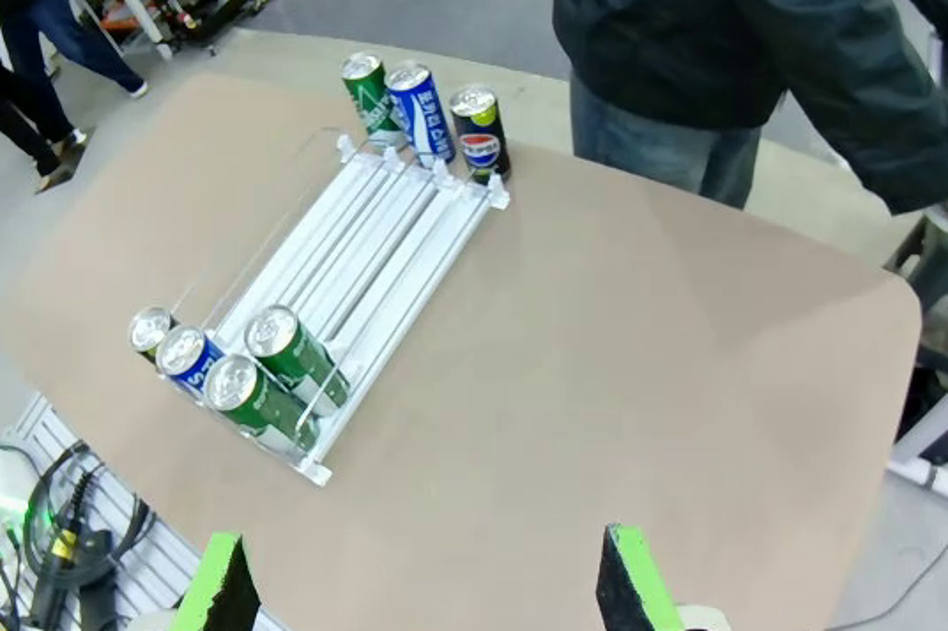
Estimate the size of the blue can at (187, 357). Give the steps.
Actual span ≈ 4.9 cm
Opposite edges: (174, 380), (203, 333)
Apparent span = √((203 − 174)² + (380 − 333)²) = 55 px
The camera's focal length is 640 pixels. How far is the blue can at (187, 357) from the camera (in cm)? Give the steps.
Distance from the camera = focal length × actual span / apparent span = 640 × 4.9 / 55 = 57.0 cm
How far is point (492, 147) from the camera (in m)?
0.689
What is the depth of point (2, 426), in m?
1.989
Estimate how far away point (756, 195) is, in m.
1.690
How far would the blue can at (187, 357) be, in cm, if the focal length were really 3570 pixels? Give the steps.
Distance from the camera = focal length × actual span / apparent span = 3570 × 4.9 / 55 = 318.1 cm
